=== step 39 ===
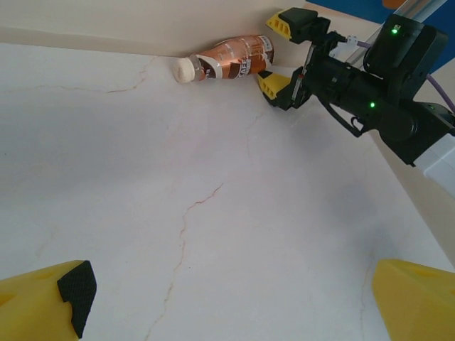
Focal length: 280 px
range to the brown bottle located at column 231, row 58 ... 40.9 centimetres
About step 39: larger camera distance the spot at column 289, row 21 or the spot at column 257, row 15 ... the spot at column 257, row 15
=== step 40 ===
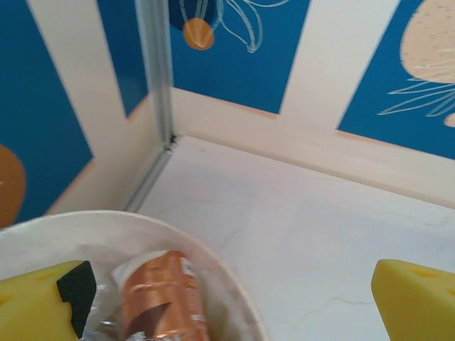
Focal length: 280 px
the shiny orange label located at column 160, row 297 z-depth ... 20.2 centimetres
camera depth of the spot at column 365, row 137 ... 58.0 centimetres
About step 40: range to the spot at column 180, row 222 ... 55.7 centimetres
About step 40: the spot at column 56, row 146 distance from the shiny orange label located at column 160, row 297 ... 29.2 centimetres
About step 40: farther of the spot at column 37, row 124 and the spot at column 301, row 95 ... the spot at column 301, row 95
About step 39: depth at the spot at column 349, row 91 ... 35.2 centimetres
